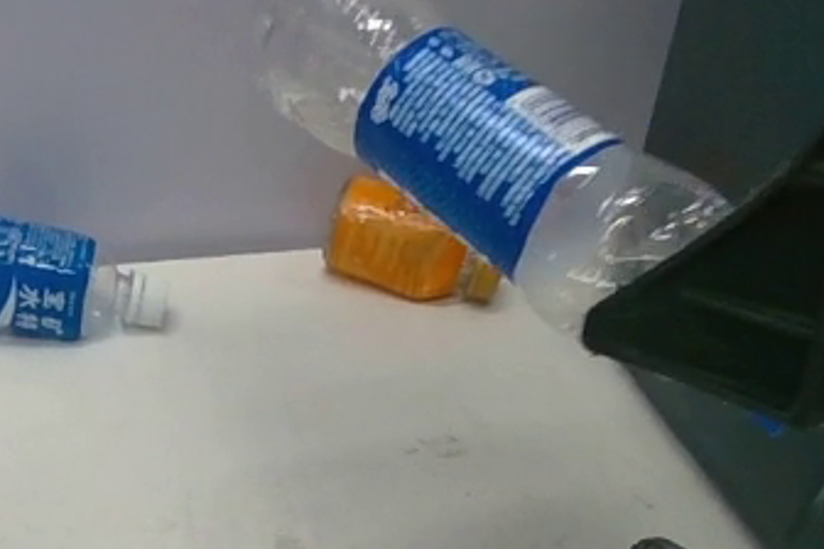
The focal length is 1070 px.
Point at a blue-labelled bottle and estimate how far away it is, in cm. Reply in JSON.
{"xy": [562, 202], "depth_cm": 32.5}
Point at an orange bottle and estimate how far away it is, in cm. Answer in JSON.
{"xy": [398, 251], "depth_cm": 68.4}
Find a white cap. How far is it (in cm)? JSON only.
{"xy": [145, 305], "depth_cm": 64.3}
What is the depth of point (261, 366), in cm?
64.3
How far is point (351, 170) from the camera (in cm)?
71.1
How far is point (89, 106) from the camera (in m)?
0.624
